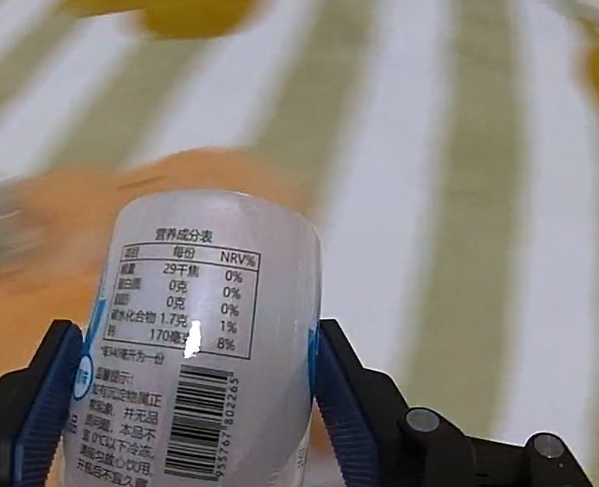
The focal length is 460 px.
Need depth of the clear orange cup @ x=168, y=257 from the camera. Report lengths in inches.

no clear orange cup visible

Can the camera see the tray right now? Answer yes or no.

no

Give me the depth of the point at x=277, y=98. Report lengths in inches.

13.1

